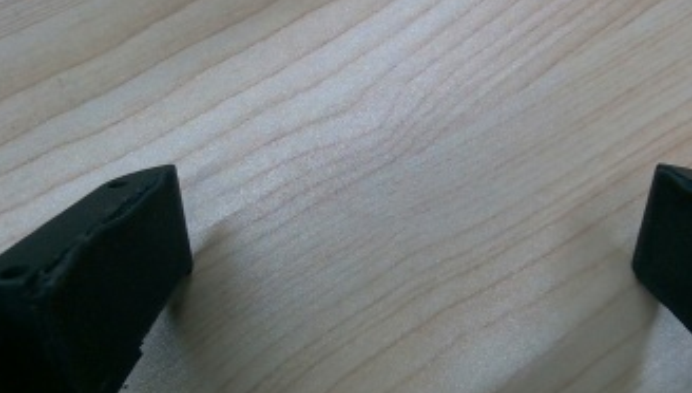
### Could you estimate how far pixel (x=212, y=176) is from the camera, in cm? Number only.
10.4

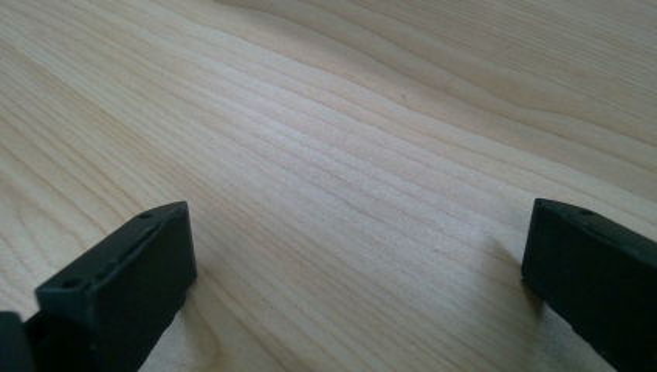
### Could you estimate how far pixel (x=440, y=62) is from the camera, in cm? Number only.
13.2

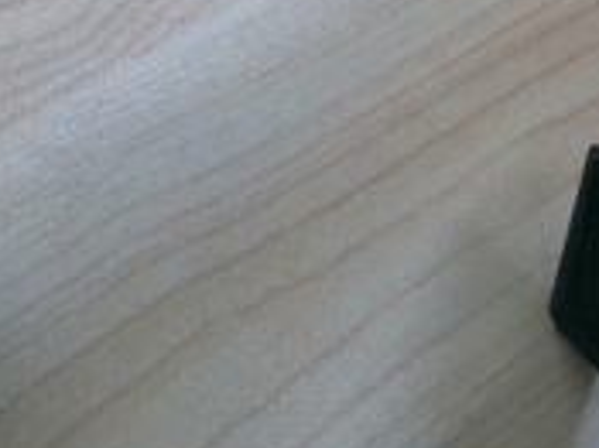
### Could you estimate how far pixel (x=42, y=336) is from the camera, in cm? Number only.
8.9

